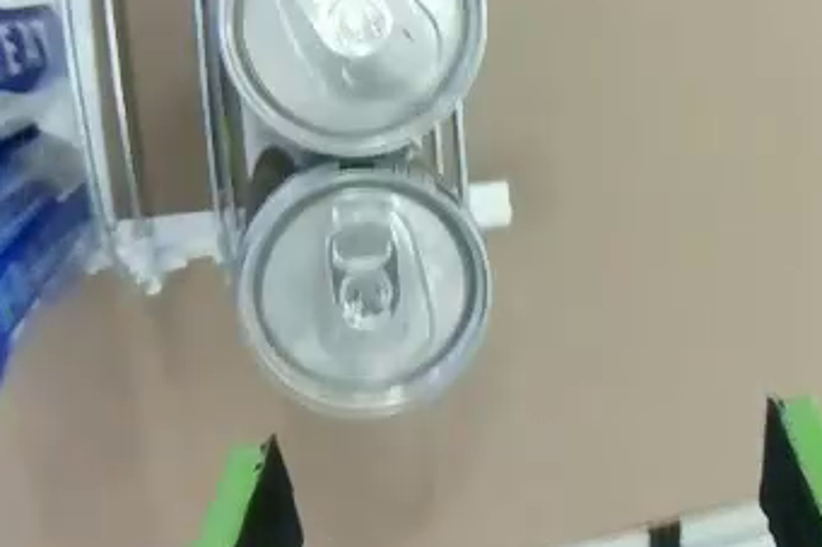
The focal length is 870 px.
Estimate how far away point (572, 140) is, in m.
0.34
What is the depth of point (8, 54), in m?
0.21
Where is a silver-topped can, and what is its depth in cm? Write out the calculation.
Position in the image: (367, 280)
Edge pixels: (239, 291), (490, 291)
Apparent size = 490 - 239 = 251 px
Physical size ≈ 5.4 cm
Depth = focal length · physical size / apparent size = 870 · 5.4 / 251 = 18.7 cm
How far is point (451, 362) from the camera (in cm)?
19.0
